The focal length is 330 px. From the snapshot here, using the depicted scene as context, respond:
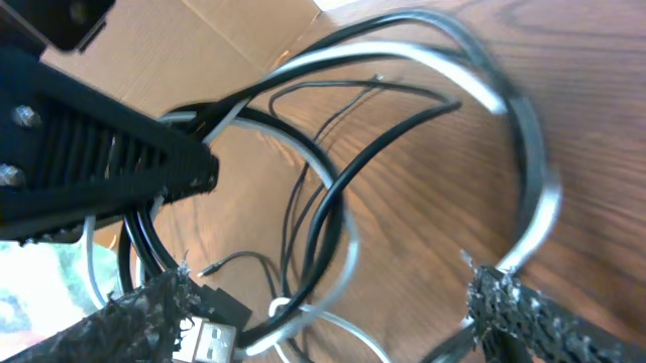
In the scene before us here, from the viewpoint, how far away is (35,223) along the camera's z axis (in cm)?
10.7

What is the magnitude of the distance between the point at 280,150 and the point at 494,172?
1.114ft

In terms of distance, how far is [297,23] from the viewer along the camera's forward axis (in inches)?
32.26

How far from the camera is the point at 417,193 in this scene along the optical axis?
10.36 inches

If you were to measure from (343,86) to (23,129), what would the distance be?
40.9cm

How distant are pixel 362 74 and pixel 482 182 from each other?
0.280m

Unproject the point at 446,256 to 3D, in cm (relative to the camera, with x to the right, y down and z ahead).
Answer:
(8.3, 5.1, 21.5)

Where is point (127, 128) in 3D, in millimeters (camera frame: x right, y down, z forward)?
(-72, -19, 121)

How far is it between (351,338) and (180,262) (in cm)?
40.2

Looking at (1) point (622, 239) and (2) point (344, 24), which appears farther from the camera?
(2) point (344, 24)

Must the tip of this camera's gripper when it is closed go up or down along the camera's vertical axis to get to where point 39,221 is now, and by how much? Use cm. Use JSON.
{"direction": "up", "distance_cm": 2.1}

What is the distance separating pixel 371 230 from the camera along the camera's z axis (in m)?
0.276

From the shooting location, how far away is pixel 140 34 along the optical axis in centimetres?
70.4

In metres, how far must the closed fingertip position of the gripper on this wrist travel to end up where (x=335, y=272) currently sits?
0.189

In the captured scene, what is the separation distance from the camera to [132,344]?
0.232 ft

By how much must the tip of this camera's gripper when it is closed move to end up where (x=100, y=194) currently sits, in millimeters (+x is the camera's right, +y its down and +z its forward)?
(-77, -30, 19)

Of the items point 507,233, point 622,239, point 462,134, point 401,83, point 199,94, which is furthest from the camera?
point 199,94

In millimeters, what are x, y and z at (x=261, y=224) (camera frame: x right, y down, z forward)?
(-74, 57, 417)

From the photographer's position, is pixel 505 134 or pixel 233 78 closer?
pixel 505 134

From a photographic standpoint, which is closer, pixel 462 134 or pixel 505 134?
pixel 505 134

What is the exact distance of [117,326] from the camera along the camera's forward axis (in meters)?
0.068

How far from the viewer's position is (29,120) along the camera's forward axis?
0.111 meters

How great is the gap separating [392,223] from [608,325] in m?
0.143

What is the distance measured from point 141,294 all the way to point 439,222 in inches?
7.91

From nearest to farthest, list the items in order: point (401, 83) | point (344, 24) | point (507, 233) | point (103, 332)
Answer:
point (103, 332) → point (507, 233) → point (401, 83) → point (344, 24)

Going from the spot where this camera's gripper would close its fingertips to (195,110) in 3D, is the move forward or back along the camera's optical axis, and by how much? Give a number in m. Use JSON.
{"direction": "forward", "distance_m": 0.042}

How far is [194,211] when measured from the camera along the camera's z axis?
64.2 centimetres
